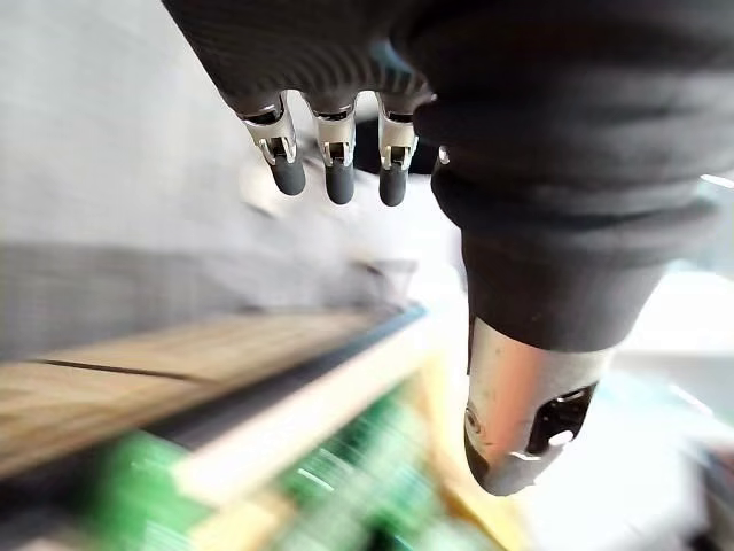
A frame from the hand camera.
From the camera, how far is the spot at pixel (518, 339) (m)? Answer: about 0.073 m
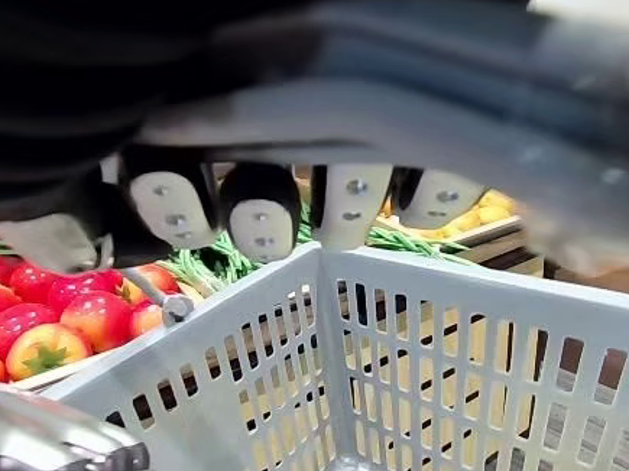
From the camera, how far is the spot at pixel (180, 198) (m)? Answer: about 0.084 m
